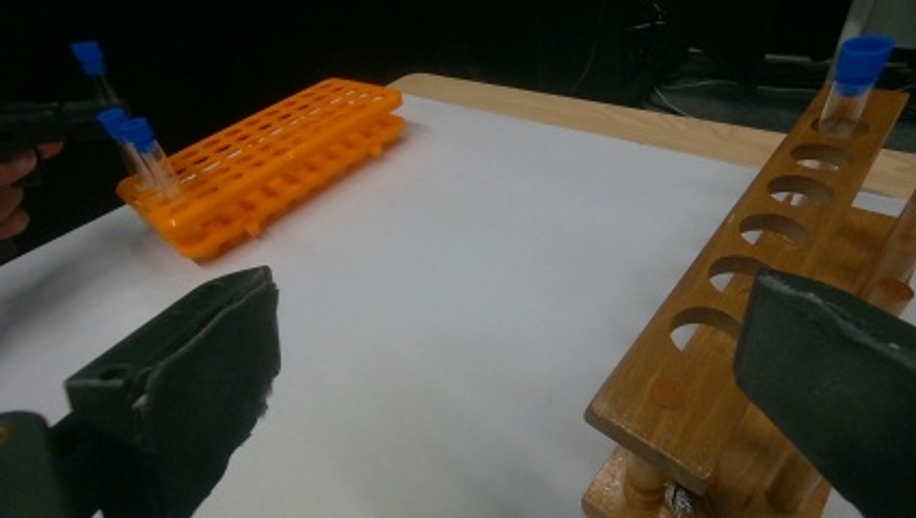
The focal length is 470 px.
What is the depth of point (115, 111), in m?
0.32
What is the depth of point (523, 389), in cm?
24.0
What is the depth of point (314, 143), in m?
0.40
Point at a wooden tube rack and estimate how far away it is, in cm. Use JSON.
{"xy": [698, 441], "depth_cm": 12.3}
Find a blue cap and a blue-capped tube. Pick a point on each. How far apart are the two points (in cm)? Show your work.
Blue cap: pixel (867, 48), depth ≈ 19.1 cm
Blue-capped tube: pixel (135, 128), depth ≈ 30.8 cm
Offset in the image plane ≈ 38.1 cm
Depth offset = 30.8 − 19.1 = 11.7 cm
Total distance = √(offset in the image plane² + depth offset²) = √(38.1² + 11.7²) = 39.9 cm
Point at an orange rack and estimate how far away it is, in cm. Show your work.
Position in the image: (262, 165)
Opposite edges: (154, 226), (401, 97)
Size in the image = √((401 − 154)² + (226 − 97)²) = 279 px
Actual size ≈ 23.7 cm
Depth = focal length × actual size / size in the image = 470 × 23.7 / 279 = 39.9 cm
